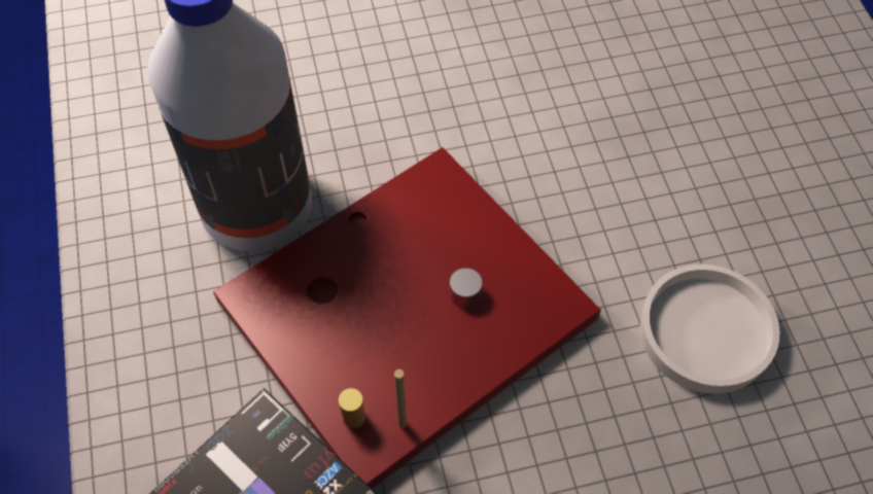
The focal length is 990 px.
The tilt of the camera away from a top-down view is 31°.
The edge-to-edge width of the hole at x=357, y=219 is 1.0 centimetres.
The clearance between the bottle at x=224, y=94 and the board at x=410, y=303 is 0.9 centimetres.
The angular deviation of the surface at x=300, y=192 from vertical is 0°.
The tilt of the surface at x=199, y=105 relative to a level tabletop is 60°.
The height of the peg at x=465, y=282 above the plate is 1.4 centimetres.
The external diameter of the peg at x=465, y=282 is 1.7 centimetres.
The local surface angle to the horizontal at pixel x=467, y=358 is 0°.
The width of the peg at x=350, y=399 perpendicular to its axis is 1.2 centimetres.
